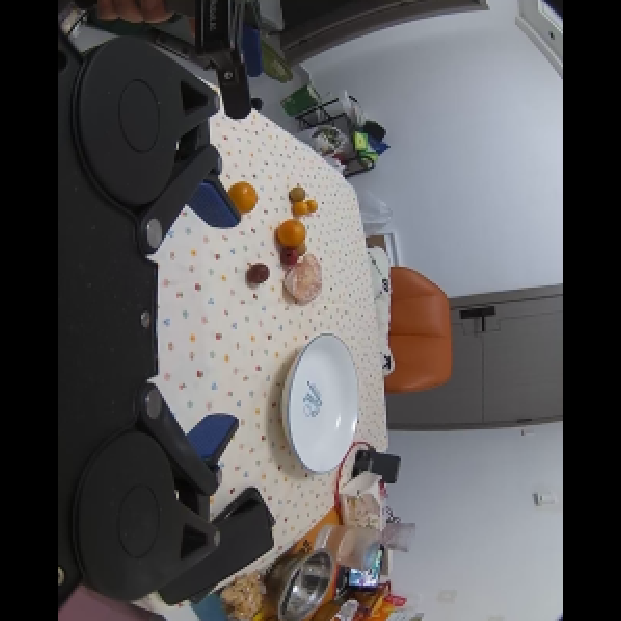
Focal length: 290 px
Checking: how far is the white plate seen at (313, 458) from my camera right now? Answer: 0.39 m.
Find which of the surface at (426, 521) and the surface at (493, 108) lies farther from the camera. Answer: The surface at (493, 108).
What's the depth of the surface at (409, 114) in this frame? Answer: 1.71 m.
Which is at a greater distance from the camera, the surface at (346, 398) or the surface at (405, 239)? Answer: The surface at (405, 239).
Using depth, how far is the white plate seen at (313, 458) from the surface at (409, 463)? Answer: 1.31 m.
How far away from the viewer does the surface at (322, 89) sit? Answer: 2.06 m.
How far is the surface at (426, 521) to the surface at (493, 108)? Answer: 2.57 m.
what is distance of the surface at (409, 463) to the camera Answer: 1.41 m.
